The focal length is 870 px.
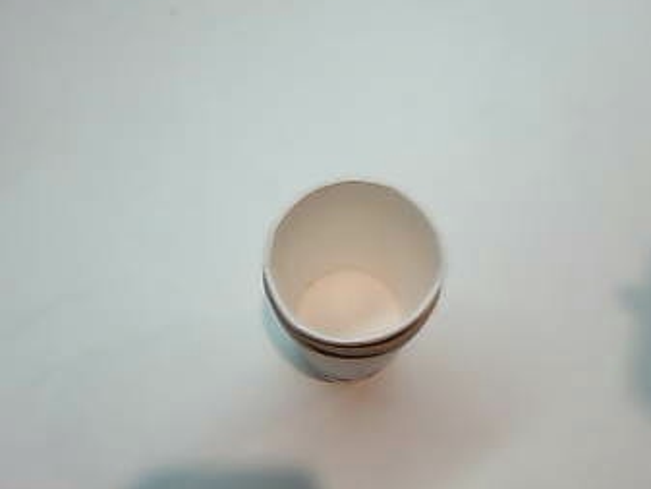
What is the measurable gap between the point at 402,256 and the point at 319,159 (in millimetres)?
121

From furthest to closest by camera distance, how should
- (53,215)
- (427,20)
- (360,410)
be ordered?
1. (427,20)
2. (53,215)
3. (360,410)

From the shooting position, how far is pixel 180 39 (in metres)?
0.53

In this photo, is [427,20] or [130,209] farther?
[427,20]

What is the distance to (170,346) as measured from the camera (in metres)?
0.46

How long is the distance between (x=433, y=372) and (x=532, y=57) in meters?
0.21

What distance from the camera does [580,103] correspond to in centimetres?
51.6

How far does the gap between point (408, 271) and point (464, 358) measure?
0.274ft

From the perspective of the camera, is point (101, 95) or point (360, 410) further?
point (101, 95)

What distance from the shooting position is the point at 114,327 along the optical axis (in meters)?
0.46

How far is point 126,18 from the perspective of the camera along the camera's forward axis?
53.2 cm

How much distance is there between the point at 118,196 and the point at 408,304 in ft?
0.58

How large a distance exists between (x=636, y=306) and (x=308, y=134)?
20.8 centimetres

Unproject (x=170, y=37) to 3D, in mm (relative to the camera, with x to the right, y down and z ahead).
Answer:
(-89, -120, 528)

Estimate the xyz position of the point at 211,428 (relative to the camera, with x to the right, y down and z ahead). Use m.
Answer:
(-0.057, 0.092, 0.444)

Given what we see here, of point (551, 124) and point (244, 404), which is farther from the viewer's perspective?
point (551, 124)

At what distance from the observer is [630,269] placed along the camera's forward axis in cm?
47.8

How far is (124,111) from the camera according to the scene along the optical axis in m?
0.51

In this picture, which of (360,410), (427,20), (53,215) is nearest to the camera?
(360,410)

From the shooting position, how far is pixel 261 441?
1.447ft

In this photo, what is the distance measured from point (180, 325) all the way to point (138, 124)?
0.397 ft

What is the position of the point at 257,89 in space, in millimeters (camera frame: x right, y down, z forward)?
(-39, -89, 516)

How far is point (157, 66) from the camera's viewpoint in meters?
0.52
